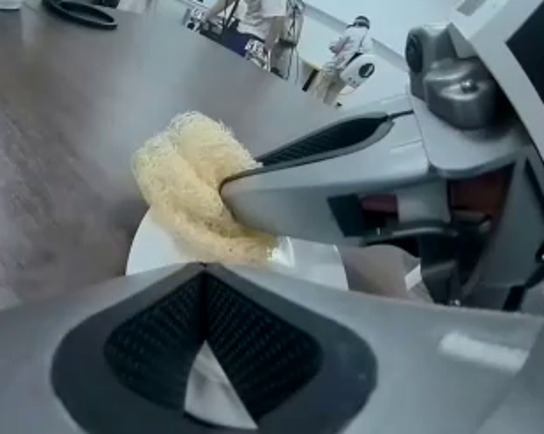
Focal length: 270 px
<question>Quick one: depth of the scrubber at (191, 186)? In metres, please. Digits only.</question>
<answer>0.124</answer>
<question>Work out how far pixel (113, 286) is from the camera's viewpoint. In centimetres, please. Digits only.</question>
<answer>8.1</answer>
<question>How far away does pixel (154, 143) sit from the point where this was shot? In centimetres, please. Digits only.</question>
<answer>11.9</answer>
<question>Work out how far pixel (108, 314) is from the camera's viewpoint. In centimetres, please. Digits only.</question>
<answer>6.4</answer>
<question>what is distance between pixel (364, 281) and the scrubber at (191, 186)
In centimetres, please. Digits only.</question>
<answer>17.0</answer>
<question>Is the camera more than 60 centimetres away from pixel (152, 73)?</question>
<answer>no</answer>
